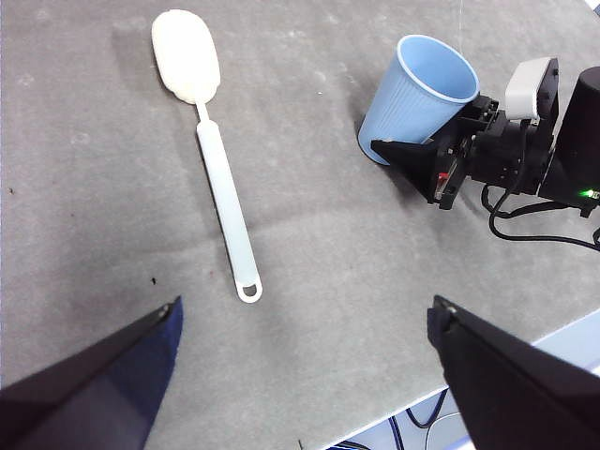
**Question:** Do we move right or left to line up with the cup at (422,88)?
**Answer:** right

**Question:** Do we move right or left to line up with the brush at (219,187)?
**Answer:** left

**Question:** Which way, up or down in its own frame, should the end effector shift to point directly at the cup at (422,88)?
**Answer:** up

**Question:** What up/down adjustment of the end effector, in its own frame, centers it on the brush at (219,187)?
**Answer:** 2.3 cm down

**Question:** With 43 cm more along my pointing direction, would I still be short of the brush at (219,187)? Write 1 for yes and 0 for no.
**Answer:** 0

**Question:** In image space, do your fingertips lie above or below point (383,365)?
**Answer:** above

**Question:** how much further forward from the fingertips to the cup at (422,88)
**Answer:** 24.8 cm

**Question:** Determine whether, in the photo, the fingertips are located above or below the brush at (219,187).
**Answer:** below

